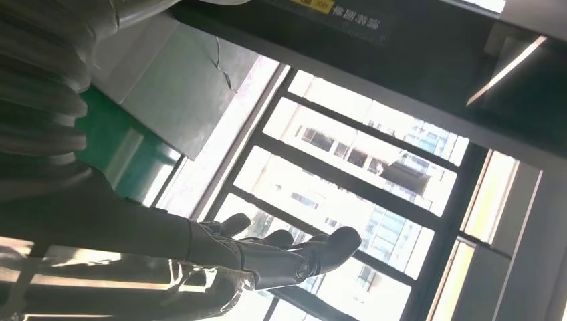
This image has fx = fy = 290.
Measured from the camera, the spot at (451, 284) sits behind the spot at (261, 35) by 115.5 cm.
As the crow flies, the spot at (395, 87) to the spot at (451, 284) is 159.4 cm.
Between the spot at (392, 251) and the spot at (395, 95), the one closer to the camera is the spot at (395, 95).
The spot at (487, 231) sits 158.5 cm from the camera.
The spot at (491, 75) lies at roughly 30.0 cm from the camera.
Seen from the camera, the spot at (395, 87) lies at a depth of 31.8 cm.
